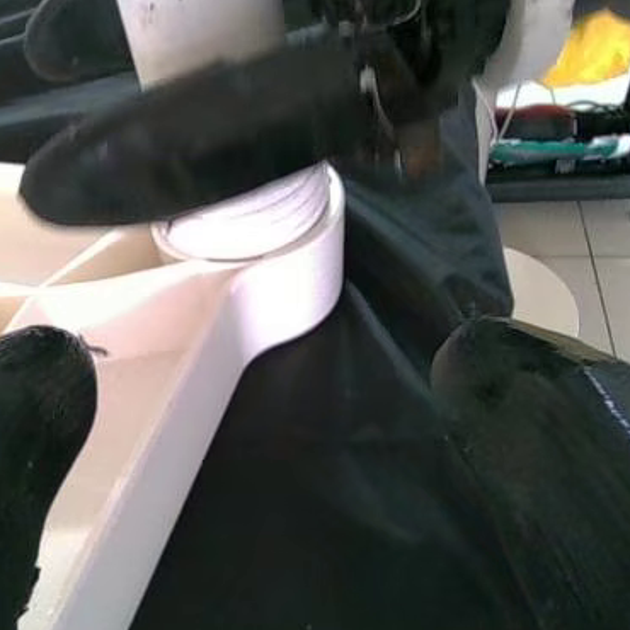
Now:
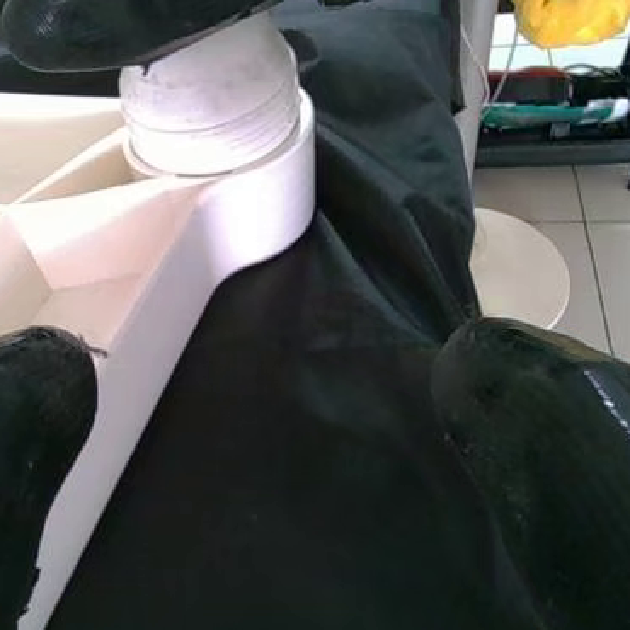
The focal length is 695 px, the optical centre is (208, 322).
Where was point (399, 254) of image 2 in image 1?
[432, 331]
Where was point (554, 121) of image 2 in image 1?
[559, 157]
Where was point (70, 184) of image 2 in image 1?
[98, 266]
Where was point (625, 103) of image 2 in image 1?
[629, 139]
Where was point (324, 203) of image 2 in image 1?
[354, 274]
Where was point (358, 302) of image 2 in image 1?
[392, 381]
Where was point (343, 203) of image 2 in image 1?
[374, 275]
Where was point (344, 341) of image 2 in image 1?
[380, 423]
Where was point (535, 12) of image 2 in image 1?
hidden
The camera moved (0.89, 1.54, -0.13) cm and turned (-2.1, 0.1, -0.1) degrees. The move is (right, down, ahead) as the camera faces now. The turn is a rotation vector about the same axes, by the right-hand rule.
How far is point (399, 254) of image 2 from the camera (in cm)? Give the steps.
Same point in image 1: (432, 331)
Lens distortion: small
With the camera's turn undone = (432, 331) rotated by (2.1, -0.1, 0.1) degrees = (431, 306)
Disparity in y = 306 − 254 = 52 px
Pixels from centre = 306 − 322 = -16 px
Depth = (focal length × move down − pixels from centre × move ahead) ÷ disparity = (695 × 1.54 − (-16) × (-0.13)) ÷ 52 = (1070.3 − 2.08) ÷ 52 = 1068.22 ÷ 52 = 20.5 cm
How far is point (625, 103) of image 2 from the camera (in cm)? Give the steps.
Same point in image 1: (629, 139)
Lens distortion: small
With the camera's turn undone = (629, 139) rotated by (2.1, -0.1, 0.1) degrees = (632, 112)
Disparity in y = 112 − 103 = 9 px, too small to triangulate
Depth by eye ≈ 94.9 cm
